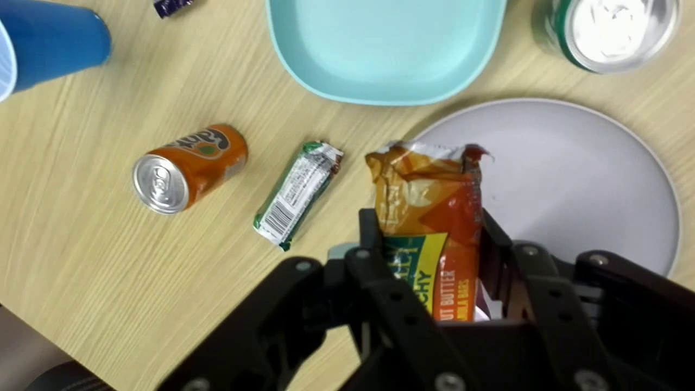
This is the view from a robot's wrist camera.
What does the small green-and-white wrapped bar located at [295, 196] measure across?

Approximately 1.6 in.

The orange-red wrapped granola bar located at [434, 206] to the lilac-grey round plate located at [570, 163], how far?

Approximately 10.2 in.

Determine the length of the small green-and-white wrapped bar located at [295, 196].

Approximately 4.7 in.

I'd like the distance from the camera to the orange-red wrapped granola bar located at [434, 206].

Approximately 5.6 in.

